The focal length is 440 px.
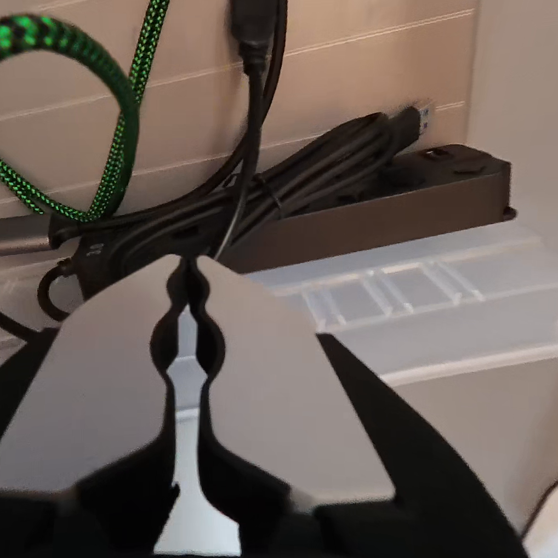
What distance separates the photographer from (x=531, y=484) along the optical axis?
1.211 ft

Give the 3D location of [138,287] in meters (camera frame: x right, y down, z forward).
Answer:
(-0.036, 0.002, 0.106)

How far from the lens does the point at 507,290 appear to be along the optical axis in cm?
16.9

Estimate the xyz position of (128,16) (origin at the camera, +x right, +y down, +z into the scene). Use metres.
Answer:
(-0.059, -0.101, 0.163)

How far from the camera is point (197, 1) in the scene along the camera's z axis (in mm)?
167

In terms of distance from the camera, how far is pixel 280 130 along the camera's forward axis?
0.653 ft

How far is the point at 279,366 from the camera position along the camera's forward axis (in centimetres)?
8.9

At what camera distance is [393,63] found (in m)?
0.197

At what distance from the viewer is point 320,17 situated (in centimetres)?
18.2

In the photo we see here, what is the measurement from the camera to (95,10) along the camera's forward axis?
15.9 cm

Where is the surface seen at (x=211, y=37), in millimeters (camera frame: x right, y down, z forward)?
(-29, -96, 174)

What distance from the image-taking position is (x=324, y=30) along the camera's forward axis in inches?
7.25
